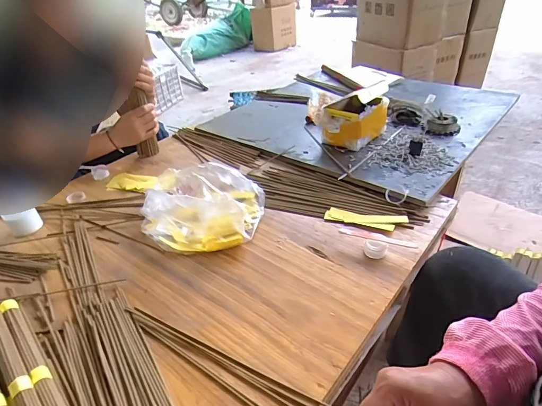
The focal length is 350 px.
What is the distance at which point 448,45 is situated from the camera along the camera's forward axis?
1.91 meters

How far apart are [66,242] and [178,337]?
1.104 ft

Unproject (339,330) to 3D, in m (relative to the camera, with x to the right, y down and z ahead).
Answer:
(0.090, 0.168, 0.457)

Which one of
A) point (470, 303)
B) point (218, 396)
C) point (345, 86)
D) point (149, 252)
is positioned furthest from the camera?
point (345, 86)

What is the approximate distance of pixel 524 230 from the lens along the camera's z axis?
116.1 cm

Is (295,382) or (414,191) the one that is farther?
(414,191)

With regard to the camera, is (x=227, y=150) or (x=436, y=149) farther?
(x=227, y=150)

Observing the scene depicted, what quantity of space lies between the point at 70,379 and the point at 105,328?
0.240 feet

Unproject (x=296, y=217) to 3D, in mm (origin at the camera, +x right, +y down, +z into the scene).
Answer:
(48, 27, 662)

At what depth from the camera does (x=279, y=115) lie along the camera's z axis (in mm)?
1025

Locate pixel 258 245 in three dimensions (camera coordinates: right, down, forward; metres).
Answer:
(-0.023, 0.074, 0.607)

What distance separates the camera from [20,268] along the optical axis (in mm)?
595

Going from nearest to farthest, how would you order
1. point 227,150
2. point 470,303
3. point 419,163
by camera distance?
point 470,303 → point 419,163 → point 227,150

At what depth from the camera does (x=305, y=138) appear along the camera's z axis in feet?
2.93

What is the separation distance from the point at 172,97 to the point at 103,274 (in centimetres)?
223.2

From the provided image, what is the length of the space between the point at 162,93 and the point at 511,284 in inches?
96.04

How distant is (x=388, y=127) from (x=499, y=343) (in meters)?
0.70

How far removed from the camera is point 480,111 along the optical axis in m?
0.95

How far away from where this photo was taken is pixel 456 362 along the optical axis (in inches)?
11.76

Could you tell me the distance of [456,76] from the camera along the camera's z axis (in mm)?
2063

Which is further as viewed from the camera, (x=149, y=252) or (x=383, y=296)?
(x=149, y=252)

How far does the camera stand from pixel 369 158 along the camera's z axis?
77.8 cm

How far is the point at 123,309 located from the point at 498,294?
0.53 m
